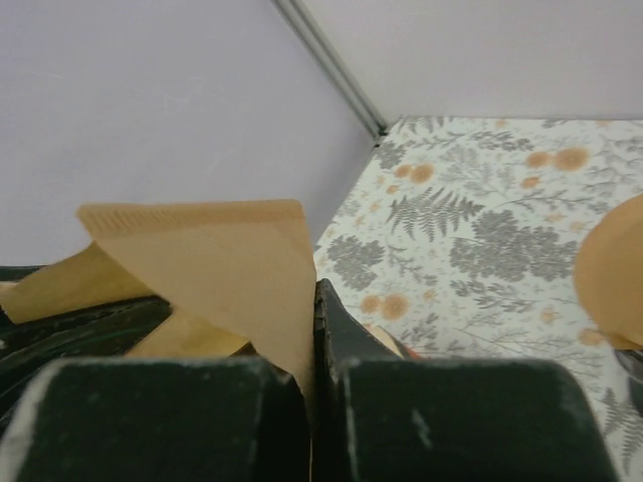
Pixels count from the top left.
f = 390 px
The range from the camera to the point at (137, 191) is 57.3 cm.
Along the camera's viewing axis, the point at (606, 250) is 23.2 cm out.
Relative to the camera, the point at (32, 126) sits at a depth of 47.7 cm.
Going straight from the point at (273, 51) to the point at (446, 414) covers 70.9 cm.
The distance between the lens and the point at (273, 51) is 65.2 cm.
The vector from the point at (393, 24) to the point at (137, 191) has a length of 45.0 cm.
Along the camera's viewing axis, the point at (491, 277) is 49.3 cm out.
